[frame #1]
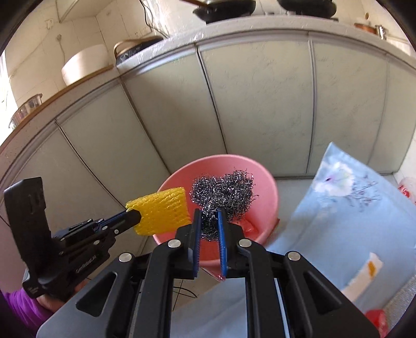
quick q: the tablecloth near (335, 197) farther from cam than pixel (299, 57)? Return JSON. {"estimate": false}
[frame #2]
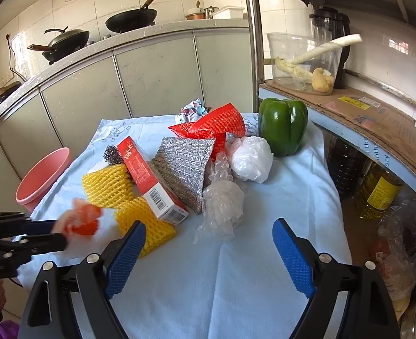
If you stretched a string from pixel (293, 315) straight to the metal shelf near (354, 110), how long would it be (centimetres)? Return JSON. {"estimate_cm": 42}
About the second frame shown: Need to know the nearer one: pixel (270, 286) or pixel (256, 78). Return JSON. {"estimate": "pixel (270, 286)"}
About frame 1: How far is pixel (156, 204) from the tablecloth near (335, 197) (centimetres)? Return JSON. {"estimate_cm": 25}
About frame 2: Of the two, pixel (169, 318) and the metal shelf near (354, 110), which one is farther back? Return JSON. {"estimate": "metal shelf near (354, 110)"}
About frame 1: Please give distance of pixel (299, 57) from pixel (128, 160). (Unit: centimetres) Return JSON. {"estimate_cm": 79}
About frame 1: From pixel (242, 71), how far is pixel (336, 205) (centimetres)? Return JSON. {"estimate_cm": 49}
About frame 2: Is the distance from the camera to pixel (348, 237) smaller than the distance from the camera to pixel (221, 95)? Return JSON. {"estimate": true}
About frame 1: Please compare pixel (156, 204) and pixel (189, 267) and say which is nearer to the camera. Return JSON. {"estimate": "pixel (189, 267)"}
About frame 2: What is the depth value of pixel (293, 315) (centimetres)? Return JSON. {"estimate_cm": 10}
